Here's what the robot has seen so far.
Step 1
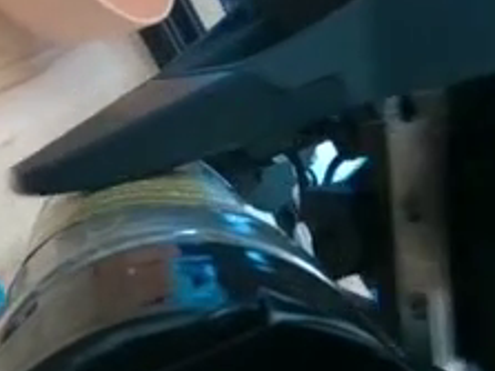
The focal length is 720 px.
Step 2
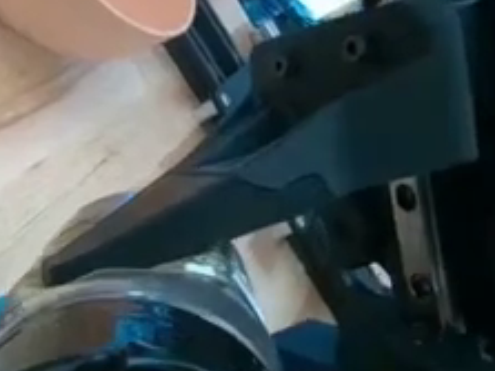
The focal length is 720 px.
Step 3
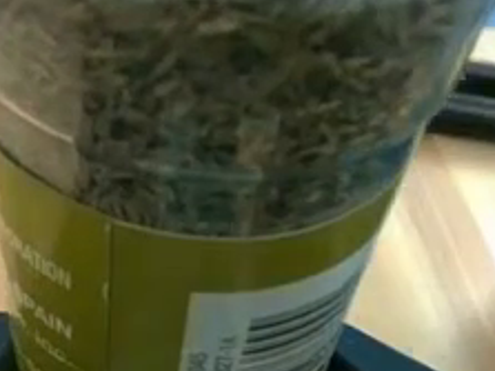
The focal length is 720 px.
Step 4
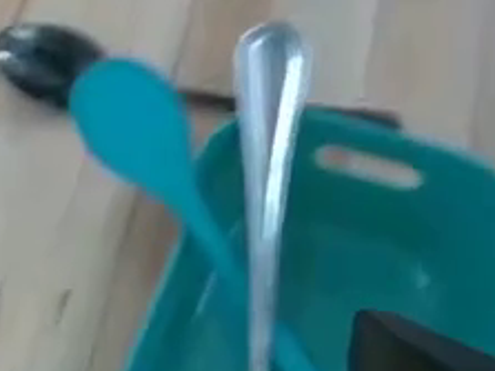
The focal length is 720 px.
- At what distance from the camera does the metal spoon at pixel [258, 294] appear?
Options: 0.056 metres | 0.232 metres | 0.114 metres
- 0.232 metres
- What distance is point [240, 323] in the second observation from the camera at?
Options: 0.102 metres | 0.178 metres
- 0.102 metres
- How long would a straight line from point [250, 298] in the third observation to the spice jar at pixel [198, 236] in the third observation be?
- 0.009 metres.
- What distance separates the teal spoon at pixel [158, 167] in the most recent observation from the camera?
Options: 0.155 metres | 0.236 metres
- 0.236 metres
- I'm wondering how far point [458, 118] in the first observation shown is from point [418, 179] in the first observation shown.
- 0.013 metres.
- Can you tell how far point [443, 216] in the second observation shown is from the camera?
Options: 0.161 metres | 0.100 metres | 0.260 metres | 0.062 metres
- 0.161 metres
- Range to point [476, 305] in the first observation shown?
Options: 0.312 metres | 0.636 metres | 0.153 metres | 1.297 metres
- 0.153 metres
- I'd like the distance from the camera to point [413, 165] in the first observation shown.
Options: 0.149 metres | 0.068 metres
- 0.149 metres
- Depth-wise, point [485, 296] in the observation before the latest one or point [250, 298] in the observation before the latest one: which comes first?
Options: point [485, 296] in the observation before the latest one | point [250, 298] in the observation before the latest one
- point [250, 298] in the observation before the latest one
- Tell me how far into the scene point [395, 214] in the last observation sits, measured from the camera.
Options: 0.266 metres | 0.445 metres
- 0.266 metres
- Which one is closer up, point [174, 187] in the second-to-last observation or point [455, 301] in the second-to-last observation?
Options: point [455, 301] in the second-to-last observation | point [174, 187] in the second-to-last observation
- point [174, 187] in the second-to-last observation
